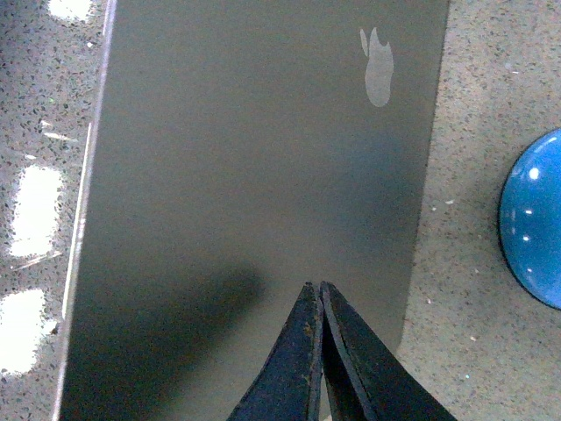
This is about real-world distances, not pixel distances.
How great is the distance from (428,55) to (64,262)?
0.884ft

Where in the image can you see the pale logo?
[377, 66]

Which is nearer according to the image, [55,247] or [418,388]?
[418,388]

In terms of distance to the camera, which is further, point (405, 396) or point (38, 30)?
point (38, 30)

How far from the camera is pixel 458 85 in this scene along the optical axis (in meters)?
0.24

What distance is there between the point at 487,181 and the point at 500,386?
147 millimetres

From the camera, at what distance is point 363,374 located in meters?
0.07

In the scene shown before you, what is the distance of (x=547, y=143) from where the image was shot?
23.8cm

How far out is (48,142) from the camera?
212mm

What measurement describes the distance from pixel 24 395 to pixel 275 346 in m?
0.23

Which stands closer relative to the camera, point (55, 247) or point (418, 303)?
point (55, 247)

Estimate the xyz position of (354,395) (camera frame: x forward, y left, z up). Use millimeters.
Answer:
(68, -14, -35)

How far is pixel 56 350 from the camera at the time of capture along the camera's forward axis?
0.21 m

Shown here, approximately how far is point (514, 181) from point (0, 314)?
34.3 centimetres

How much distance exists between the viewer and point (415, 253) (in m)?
0.24

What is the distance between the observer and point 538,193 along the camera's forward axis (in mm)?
231

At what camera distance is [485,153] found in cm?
24.5

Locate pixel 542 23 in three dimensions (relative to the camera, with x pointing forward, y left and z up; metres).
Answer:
(0.249, -0.188, 0.138)
